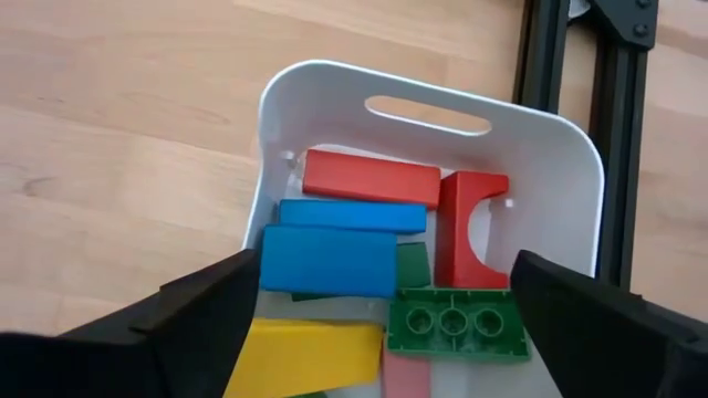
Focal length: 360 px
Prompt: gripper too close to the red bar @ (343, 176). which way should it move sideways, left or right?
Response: Right

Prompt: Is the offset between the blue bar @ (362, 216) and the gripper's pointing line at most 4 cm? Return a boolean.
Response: True

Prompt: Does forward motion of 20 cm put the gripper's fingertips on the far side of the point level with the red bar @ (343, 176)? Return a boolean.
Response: True

